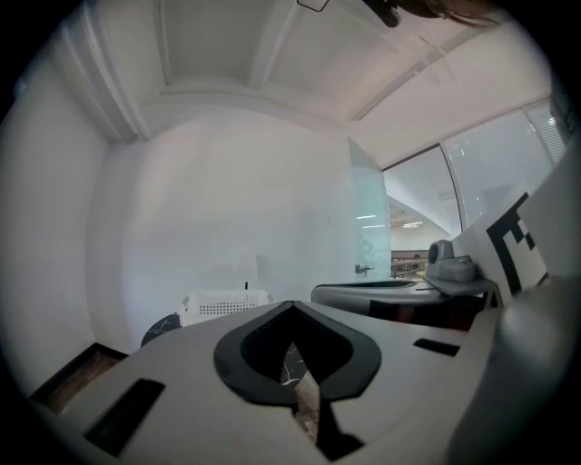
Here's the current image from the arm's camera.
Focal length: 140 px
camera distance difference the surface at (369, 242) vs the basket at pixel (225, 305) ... 0.76m
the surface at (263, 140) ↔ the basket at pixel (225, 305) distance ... 1.34m
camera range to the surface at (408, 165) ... 2.34m
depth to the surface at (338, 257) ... 1.31m
